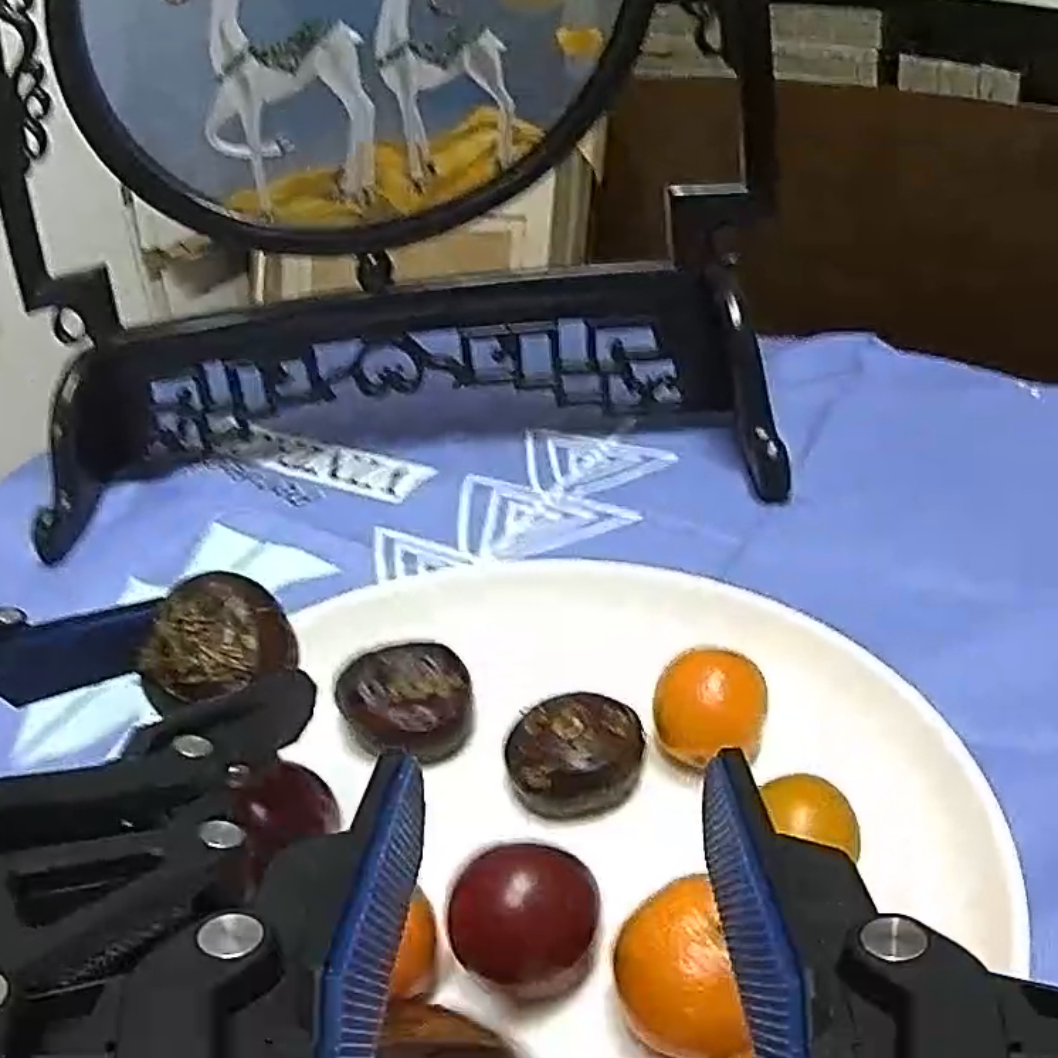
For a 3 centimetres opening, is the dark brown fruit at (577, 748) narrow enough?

no

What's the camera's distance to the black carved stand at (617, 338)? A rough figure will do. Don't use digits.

forty-five centimetres

